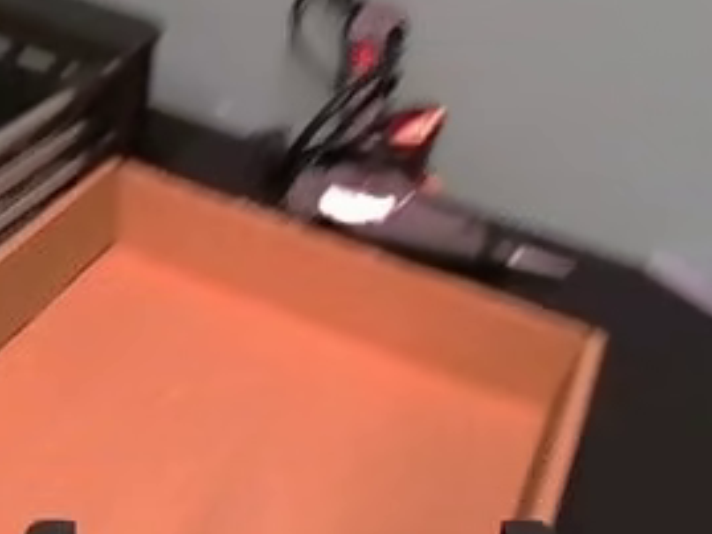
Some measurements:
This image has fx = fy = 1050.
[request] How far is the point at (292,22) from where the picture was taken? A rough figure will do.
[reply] 19 inches
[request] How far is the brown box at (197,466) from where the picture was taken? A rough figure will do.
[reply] 14 inches
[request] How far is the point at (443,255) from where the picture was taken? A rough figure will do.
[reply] 18 inches
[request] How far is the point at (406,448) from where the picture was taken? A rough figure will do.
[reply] 15 inches
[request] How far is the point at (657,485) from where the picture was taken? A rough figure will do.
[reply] 15 inches
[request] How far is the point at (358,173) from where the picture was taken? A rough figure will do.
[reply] 18 inches
